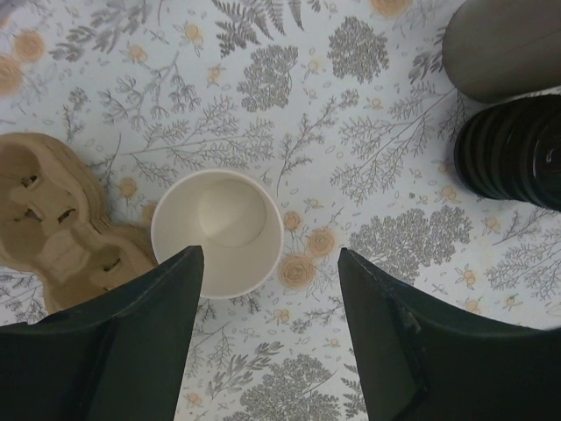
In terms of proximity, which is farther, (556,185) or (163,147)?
(163,147)

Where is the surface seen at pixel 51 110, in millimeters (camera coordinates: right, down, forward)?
(-224, -103, 342)

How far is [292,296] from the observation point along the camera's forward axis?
37.4 cm

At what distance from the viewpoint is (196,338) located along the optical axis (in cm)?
38.2

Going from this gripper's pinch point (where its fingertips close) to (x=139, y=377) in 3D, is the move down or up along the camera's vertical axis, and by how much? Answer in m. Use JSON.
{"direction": "down", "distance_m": 0.021}

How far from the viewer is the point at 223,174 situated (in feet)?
0.766

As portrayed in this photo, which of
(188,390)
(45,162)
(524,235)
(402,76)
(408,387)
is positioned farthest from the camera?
(188,390)

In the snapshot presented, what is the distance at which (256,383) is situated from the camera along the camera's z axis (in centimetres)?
39.2

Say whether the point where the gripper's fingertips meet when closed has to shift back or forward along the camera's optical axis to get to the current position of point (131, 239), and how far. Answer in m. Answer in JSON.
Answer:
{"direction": "forward", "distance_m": 0.150}

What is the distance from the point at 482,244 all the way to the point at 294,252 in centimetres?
20.2

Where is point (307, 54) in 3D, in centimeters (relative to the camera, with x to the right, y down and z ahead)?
(3.3, -15.5, 33.4)

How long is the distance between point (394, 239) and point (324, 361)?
0.521ft

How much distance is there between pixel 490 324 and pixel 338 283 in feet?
1.007

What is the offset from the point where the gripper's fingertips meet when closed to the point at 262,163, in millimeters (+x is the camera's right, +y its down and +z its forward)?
(-10, -69, 202)

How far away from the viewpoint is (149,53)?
13.14 inches

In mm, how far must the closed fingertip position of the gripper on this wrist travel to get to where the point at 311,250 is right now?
222

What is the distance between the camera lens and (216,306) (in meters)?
0.376

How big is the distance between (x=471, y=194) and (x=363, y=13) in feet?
0.695

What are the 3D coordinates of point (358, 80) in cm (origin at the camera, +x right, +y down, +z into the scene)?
(8.4, -13.2, 33.8)

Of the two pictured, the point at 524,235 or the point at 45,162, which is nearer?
the point at 45,162

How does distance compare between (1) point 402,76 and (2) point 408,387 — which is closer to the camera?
(2) point 408,387

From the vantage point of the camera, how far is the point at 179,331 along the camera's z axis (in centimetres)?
11.4

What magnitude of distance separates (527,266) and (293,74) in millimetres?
323

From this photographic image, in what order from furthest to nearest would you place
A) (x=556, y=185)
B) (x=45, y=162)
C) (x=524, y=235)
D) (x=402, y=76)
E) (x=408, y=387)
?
(x=524, y=235) > (x=402, y=76) > (x=45, y=162) > (x=556, y=185) > (x=408, y=387)

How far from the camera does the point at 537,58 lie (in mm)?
238

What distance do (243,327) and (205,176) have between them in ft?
0.692

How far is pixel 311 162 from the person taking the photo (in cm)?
35.1
